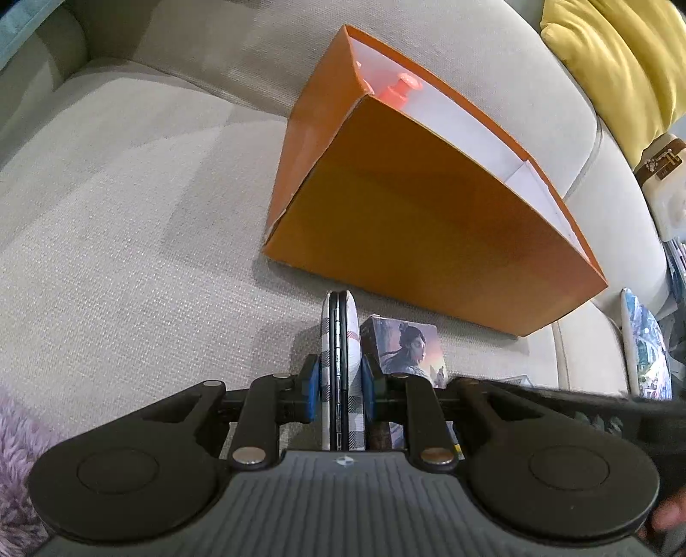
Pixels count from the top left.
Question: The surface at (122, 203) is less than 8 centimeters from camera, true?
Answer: no

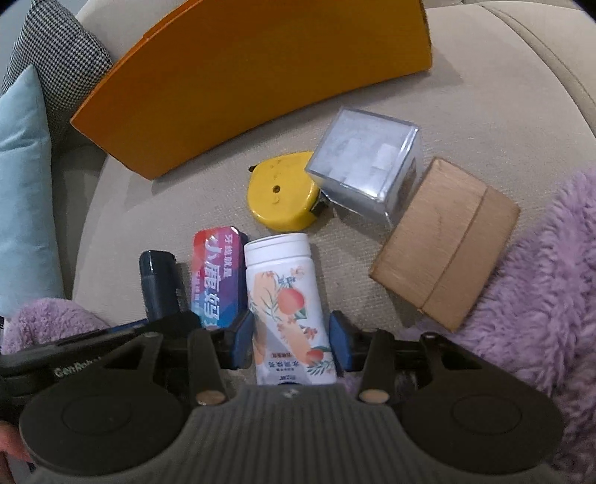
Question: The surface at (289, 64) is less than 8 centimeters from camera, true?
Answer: no

